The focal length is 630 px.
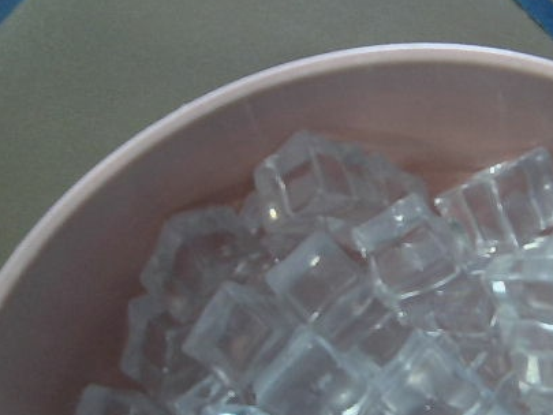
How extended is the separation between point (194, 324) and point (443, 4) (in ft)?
0.468

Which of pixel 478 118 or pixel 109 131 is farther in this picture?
pixel 109 131

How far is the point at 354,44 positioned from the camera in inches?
8.81

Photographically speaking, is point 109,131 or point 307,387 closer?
point 307,387

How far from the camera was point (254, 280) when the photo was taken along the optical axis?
166 millimetres

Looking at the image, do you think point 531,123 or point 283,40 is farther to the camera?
point 283,40

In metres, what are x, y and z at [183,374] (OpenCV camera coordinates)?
(-0.025, 0.046, 0.173)

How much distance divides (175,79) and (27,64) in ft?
0.159

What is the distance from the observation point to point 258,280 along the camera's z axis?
166 millimetres

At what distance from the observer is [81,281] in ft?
0.471

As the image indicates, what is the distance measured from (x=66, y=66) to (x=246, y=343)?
119 millimetres

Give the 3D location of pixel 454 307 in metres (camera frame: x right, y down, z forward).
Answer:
(0.046, 0.026, 0.161)

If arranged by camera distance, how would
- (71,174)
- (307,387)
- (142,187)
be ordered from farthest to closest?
(71,174), (307,387), (142,187)

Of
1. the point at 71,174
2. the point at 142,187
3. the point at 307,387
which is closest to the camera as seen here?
the point at 142,187

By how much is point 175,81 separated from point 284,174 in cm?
7.8

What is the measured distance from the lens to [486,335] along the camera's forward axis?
0.160 m

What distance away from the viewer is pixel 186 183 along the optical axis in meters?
0.151

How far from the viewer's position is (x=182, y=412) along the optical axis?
0.174 metres

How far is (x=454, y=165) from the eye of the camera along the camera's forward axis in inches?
6.64

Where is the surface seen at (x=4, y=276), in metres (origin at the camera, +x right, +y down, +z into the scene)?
(-0.050, 0.013, 0.121)

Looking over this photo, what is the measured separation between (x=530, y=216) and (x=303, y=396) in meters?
0.075

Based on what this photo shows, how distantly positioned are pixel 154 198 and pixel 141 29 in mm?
99

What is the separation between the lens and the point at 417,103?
0.144 metres
